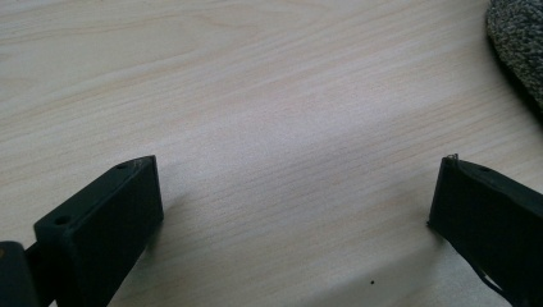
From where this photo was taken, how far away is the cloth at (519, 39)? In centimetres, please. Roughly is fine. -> About 12 cm.
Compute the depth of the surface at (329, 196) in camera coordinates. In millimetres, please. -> Looks like 102 mm.
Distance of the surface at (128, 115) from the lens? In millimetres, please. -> It's about 118 mm away.
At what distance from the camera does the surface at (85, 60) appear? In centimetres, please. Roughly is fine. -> I'd estimate 13 cm.
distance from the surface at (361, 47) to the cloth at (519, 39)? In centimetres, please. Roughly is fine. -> They're about 6 cm apart.
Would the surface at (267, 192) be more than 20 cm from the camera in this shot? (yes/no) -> No.
